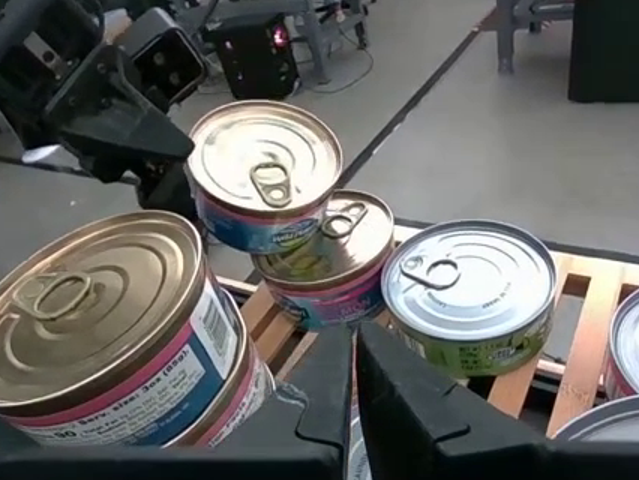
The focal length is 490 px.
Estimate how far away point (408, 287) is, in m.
0.253
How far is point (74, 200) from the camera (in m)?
2.961
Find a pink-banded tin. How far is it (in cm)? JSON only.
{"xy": [324, 260], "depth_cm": 26.6}
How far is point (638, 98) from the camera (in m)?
2.337
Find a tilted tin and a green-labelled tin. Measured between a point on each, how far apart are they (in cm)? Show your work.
Tilted tin: pixel (264, 168), depth ≈ 25.5 cm
Green-labelled tin: pixel (467, 297), depth ≈ 23.8 cm
Offset in the image plane ≈ 12.0 cm
Depth offset = 25.5 - 23.8 = 1.7 cm
Total distance = sqrt(offset in the image plane^2 + depth offset^2) = sqrt(12.0^2 + 1.7^2) = 12.1 cm
